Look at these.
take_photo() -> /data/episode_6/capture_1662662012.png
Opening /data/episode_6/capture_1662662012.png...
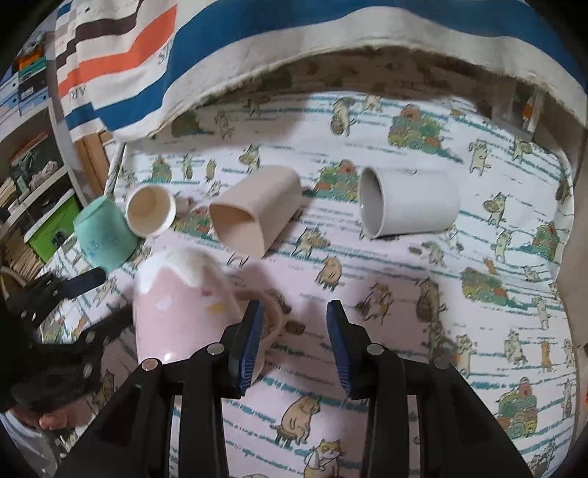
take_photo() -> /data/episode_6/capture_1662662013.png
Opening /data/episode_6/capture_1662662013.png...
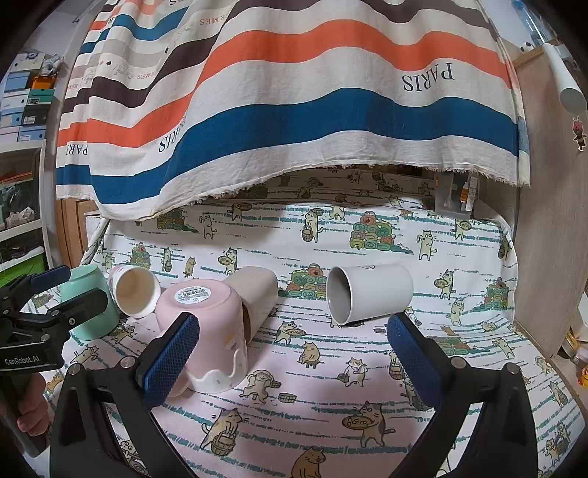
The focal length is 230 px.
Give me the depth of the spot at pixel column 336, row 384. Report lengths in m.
Roughly 0.193 metres.

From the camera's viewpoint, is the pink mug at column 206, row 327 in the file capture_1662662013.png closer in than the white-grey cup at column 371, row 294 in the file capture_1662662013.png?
Yes.

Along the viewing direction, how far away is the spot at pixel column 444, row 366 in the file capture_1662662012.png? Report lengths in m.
Roughly 0.058 metres.

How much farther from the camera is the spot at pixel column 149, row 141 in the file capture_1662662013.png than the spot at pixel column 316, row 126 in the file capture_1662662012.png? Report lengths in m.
0.087 metres.

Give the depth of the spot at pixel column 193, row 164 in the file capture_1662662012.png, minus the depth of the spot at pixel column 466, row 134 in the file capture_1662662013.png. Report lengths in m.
0.169 metres.

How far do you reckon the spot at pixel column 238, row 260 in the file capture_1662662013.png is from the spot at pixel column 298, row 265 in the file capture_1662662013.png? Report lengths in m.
Roughly 0.111 metres.

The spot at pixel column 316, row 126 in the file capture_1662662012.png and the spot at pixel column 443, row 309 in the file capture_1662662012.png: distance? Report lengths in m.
Roughly 0.272 metres.

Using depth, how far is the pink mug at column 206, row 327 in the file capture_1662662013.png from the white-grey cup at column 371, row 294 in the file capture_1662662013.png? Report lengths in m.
Roughly 0.199 metres.

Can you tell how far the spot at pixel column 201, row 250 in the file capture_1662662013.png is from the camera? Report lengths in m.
Roughly 0.414 metres.

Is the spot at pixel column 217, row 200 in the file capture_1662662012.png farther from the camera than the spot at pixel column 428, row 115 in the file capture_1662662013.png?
No.

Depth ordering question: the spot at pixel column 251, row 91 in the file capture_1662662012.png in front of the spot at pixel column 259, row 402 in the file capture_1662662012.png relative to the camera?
No.

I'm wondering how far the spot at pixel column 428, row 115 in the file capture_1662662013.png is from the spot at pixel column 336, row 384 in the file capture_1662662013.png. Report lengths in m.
Roughly 0.413 metres.

